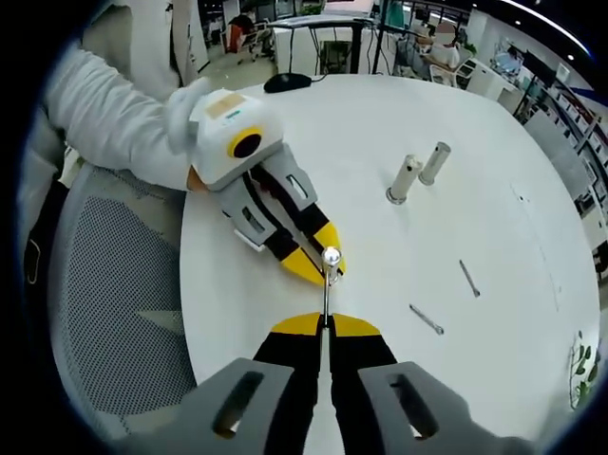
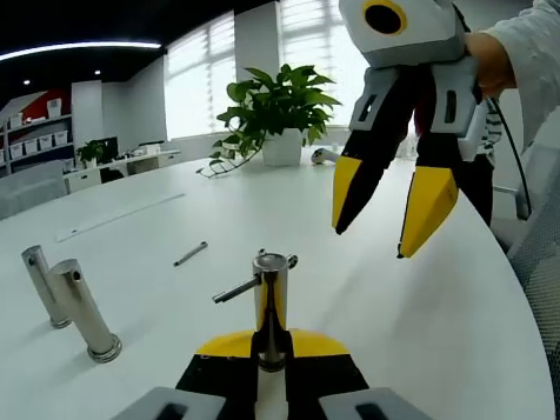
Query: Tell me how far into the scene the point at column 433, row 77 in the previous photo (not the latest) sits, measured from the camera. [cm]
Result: ~146.5 cm
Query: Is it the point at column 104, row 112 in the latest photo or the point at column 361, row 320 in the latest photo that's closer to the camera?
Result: the point at column 361, row 320 in the latest photo
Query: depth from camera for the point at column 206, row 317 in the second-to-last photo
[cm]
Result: ~17.1 cm
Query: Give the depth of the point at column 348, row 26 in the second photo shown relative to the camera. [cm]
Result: ~13.1 cm
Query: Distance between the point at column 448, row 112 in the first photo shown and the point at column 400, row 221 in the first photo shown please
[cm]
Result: ~39.3 cm
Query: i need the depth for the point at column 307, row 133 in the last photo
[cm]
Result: ~88.6 cm
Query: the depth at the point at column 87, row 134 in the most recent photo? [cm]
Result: ~372.2 cm
